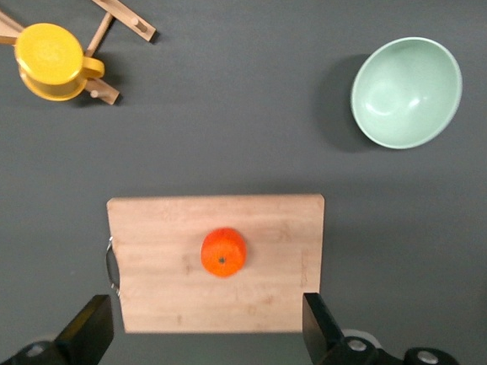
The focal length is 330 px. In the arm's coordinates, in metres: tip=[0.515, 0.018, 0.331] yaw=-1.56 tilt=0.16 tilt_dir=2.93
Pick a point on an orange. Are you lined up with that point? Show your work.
Orange: at (223, 251)
Spot straight below the gripper: (230, 177)
Gap right in the picture: about -0.009 m
Gap up in the picture: about -0.092 m
Picture right, in the arm's axes = (cos(yaw), sin(yaw)) = (cos(-1.56), sin(-1.56)) = (0.011, -1.000)
Picture up, in the arm's axes = (-sin(yaw), cos(yaw)) = (1.000, 0.011)
Move = gap right * picture right + gap up * picture up = -0.009 * (0.011, -1.000) + (-0.092) * (1.000, 0.011) = (-0.092, 0.008) m
Goal = tip + move = (0.515, 0.018) + (-0.092, 0.008) = (0.423, 0.026) m
Length of the move = sqrt((-0.092)^2 + 0.008^2) = 0.092 m
Lined up (within 0.02 m)? 0.092 >= 0.02, so no
